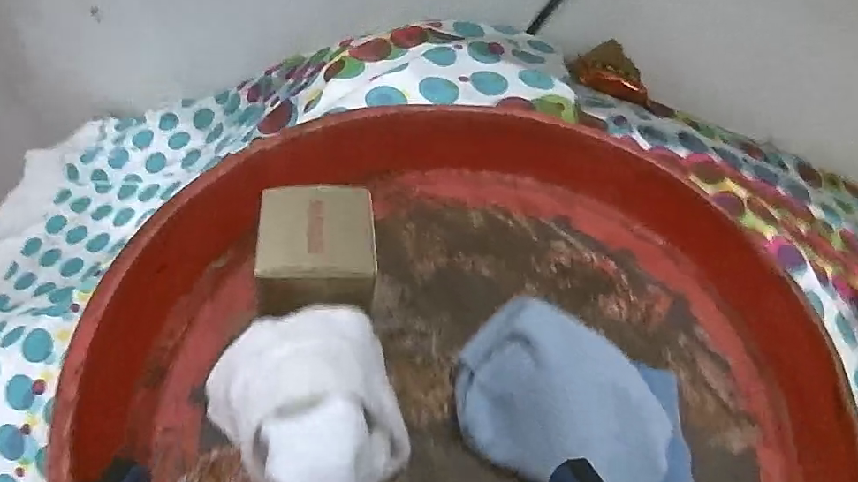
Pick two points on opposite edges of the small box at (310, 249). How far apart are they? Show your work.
True span ≈ 4.3 cm
Edges: (255, 251), (374, 247)
Apparent span = √((374 − 255)² + (251 − 247)²) = 119 px
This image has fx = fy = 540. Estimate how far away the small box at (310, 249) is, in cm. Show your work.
Distance from the camera = focal length × true span / apparent span = 540 × 4.3 / 119 = 19.5 cm
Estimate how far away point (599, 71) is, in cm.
34.6
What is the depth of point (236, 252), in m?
0.250
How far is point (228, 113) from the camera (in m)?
0.485
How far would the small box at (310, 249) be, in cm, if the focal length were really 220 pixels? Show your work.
Distance from the camera = focal length × true span / apparent span = 220 × 4.3 / 119 = 7.9 cm
